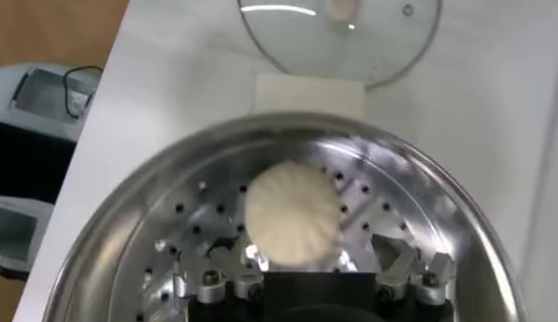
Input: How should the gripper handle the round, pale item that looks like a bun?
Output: Hold it gently from the sides so it doesn't get squashed or torn.
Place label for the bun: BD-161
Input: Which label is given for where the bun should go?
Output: BD-161
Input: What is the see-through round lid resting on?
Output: The lid is lying on the white table surface.
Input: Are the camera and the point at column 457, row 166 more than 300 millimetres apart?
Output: Yep
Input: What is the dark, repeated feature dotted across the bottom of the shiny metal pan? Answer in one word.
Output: Holes
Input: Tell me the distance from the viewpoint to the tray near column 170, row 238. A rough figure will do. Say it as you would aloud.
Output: Two hundred sixty-nine millimetres
